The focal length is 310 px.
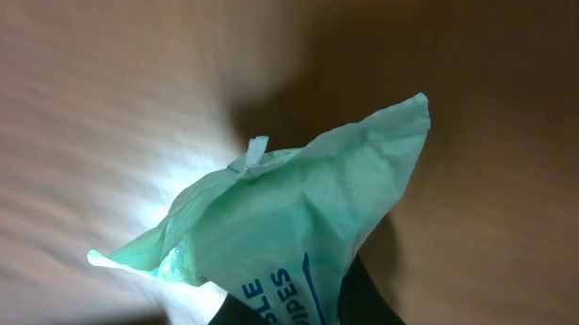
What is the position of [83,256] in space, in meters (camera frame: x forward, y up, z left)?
(0.130, -0.040, 0.088)

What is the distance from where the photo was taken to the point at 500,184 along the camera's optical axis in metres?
0.118

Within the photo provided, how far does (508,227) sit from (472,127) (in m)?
0.047

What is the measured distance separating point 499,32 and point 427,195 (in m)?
0.062

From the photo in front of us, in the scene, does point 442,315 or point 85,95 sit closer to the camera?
point 85,95

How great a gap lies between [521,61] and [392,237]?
0.079 metres

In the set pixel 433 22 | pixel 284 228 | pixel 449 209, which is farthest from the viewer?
pixel 449 209

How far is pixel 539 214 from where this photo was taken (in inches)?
4.78

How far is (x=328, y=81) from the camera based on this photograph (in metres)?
0.106

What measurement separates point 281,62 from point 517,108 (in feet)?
0.285

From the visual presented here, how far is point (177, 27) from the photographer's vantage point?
0.333ft

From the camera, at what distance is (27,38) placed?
0.103 meters

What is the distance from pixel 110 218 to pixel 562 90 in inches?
7.00

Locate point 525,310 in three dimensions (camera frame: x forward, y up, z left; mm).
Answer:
(136, -67, -106)

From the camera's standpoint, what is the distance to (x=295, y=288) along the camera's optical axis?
66mm

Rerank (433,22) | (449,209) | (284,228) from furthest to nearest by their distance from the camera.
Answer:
(449,209) > (433,22) > (284,228)

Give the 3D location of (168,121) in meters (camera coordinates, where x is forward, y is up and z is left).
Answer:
(0.111, 0.015, 0.044)

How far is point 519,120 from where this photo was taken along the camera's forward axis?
0.110 m

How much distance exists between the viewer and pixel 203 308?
138mm

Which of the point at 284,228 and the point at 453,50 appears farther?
the point at 453,50

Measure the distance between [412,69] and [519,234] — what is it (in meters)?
0.084

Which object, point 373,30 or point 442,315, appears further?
point 442,315

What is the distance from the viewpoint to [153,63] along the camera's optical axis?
105 mm
